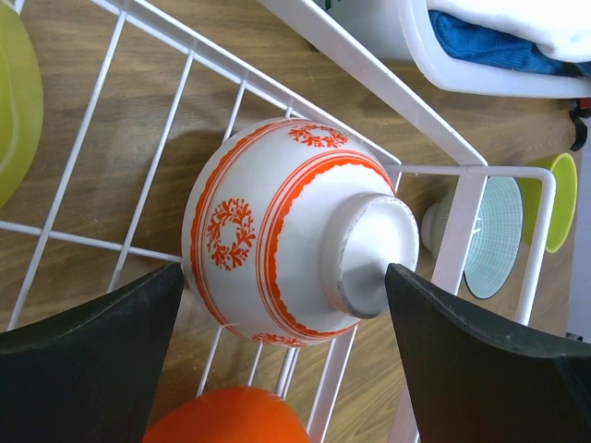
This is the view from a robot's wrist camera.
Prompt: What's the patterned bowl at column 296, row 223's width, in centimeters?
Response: about 9.5cm

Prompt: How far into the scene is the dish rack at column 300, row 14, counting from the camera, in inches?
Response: about 4.2in

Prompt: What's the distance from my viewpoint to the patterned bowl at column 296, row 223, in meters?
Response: about 0.129m

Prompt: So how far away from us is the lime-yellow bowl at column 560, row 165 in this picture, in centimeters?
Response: about 40.9cm

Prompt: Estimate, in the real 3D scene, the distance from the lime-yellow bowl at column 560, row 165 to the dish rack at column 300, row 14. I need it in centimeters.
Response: about 42.6cm

